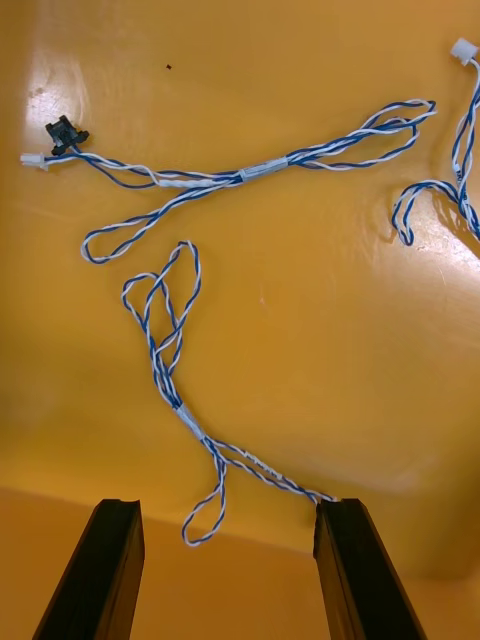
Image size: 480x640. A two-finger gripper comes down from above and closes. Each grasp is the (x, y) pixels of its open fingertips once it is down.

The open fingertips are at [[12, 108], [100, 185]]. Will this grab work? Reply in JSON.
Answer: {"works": false, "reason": "slips"}

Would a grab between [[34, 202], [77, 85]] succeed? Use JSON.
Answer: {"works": true}

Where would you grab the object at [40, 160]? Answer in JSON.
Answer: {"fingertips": [[33, 195], [83, 99]]}

